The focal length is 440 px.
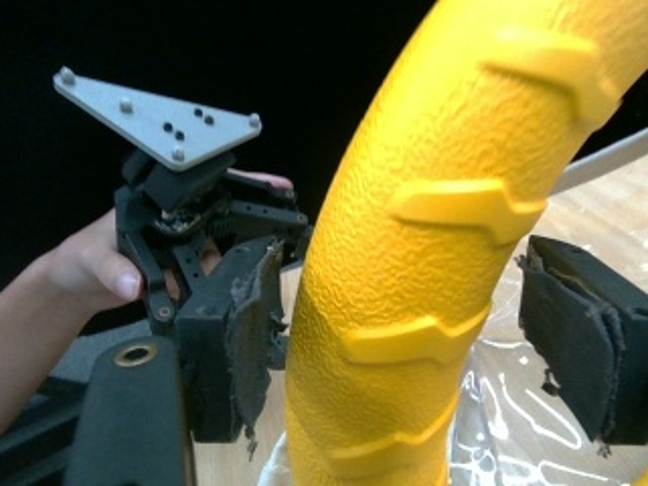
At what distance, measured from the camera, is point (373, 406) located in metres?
0.09

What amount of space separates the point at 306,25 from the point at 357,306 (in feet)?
3.57

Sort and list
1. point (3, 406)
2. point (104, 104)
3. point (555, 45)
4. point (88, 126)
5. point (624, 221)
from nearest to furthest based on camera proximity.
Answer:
point (555, 45) < point (104, 104) < point (3, 406) < point (624, 221) < point (88, 126)

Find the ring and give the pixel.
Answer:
[422,233]

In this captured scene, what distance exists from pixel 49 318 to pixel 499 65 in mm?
343

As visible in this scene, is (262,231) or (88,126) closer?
(262,231)

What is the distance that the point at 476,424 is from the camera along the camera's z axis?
28.4 centimetres

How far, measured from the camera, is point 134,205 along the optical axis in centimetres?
25.1

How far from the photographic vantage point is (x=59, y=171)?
1.13 metres

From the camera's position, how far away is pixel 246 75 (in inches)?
42.46

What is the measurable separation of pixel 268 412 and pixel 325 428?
25.9 cm

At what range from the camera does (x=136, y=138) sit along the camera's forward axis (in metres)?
0.22

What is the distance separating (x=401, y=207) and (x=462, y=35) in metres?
0.03

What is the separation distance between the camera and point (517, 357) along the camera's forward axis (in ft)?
1.04

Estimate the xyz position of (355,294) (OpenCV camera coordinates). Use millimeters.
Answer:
(6, 10, 83)

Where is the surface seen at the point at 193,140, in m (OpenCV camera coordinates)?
(-0.068, -0.054, 0.239)

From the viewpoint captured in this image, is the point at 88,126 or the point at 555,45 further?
the point at 88,126

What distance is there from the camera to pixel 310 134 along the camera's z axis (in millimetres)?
1185
